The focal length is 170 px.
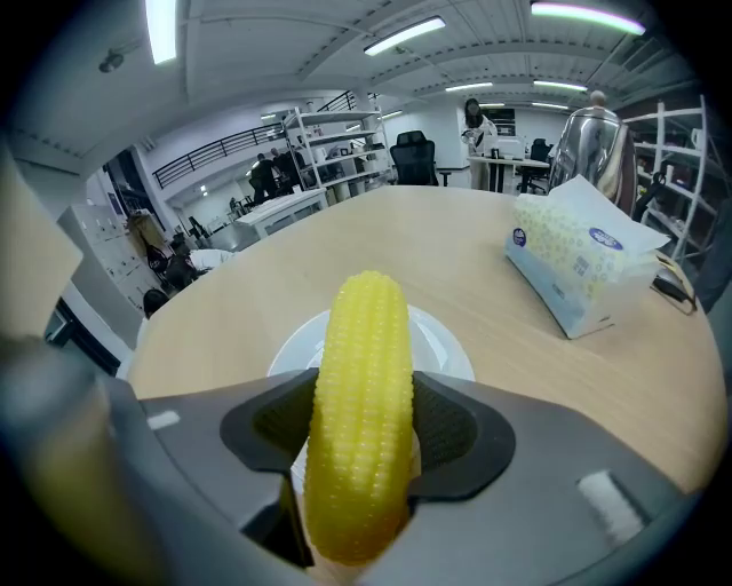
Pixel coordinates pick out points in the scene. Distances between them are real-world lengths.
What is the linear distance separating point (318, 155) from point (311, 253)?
9.886 ft

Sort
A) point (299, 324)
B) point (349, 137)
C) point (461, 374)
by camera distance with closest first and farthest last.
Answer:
point (461, 374) → point (299, 324) → point (349, 137)

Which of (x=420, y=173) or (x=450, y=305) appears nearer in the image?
(x=450, y=305)

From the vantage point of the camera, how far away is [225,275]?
1.149ft

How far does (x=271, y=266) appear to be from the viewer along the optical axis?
12.24 inches

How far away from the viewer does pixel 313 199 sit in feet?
3.62

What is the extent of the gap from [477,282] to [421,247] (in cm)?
9.8

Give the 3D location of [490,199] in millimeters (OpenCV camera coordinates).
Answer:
(300, -209, 341)

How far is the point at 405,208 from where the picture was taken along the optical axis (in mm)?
388

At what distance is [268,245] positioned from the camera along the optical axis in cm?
42.1

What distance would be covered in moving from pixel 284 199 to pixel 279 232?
0.94m

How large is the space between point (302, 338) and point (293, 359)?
2.1 cm

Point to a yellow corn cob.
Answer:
(361, 412)

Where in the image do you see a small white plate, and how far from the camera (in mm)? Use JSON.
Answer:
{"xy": [446, 340], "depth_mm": 111}

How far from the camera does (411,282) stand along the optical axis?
0.19m

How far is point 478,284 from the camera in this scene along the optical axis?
160mm

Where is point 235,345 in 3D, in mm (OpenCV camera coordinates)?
(-156, 71, 170)

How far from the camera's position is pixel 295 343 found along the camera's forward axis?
0.14m

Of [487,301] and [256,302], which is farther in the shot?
[256,302]
